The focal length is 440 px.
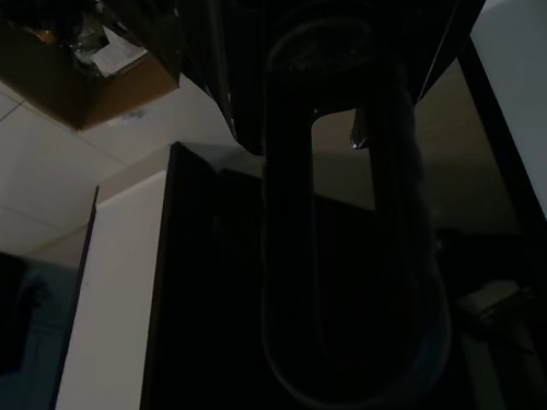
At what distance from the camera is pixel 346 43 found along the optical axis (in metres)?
0.065

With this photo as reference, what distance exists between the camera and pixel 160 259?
3.369ft

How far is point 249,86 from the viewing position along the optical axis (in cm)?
7.0

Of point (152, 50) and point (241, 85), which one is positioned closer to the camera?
point (241, 85)

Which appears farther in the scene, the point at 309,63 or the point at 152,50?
the point at 152,50

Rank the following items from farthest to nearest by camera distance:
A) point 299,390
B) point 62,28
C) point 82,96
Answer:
1. point 82,96
2. point 62,28
3. point 299,390

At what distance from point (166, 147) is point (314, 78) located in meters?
1.185

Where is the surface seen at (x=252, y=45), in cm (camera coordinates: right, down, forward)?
(-0.3, -2.4, 6.4)

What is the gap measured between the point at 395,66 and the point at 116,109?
0.901m

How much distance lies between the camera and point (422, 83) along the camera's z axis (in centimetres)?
7.4

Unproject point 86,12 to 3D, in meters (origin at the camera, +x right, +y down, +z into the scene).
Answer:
(-0.332, -0.343, 0.759)

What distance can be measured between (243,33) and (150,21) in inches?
31.65

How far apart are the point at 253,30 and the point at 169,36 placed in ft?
2.746

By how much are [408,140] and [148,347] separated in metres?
0.967

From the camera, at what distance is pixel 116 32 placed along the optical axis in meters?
0.767

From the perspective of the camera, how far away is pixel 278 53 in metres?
0.066

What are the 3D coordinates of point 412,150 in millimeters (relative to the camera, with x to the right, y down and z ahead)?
(20, -8, 62)

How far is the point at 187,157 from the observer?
1210mm

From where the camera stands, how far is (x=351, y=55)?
2.57 inches

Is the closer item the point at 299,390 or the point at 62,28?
the point at 299,390

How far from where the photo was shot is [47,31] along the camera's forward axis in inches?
29.56

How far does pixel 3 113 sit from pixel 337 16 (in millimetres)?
1210

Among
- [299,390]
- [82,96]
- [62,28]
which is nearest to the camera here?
[299,390]
